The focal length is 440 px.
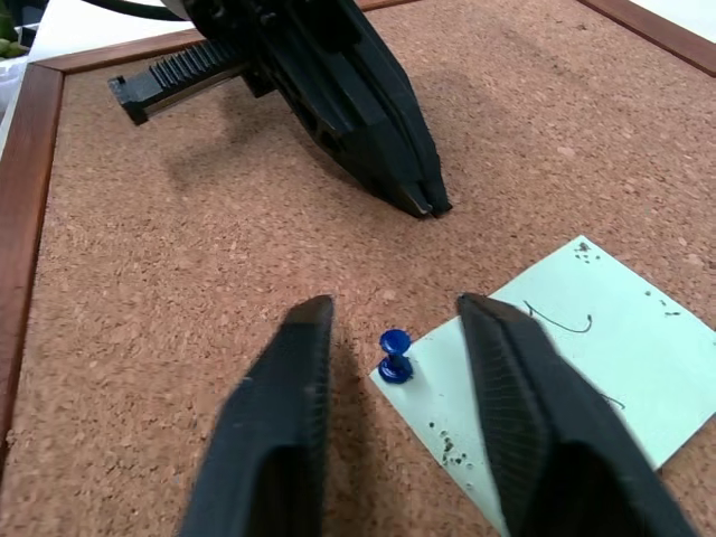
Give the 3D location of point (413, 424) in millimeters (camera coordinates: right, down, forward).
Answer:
(13, 34, 97)

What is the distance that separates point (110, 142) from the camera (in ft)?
0.559

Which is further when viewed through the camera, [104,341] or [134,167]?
[134,167]

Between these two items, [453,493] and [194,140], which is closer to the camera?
[453,493]

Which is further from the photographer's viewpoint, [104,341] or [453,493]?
[104,341]

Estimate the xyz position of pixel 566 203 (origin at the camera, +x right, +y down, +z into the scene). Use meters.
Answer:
(0.067, -0.021, 0.137)

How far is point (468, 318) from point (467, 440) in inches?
1.06

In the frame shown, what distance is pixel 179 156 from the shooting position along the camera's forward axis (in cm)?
16.2

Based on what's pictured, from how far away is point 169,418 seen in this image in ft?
0.330

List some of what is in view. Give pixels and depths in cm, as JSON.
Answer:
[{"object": "dark blue pushpin", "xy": [392, 356], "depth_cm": 10.1}, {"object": "pale green note", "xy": [576, 341], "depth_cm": 10.7}]

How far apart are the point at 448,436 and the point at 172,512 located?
0.193 feet

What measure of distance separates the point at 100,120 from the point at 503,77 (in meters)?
0.169

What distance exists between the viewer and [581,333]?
4.27 inches

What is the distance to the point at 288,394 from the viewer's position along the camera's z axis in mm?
64

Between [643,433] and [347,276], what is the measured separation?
0.078 meters

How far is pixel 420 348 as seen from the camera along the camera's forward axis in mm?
108

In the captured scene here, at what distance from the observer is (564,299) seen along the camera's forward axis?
115mm

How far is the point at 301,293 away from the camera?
0.395ft
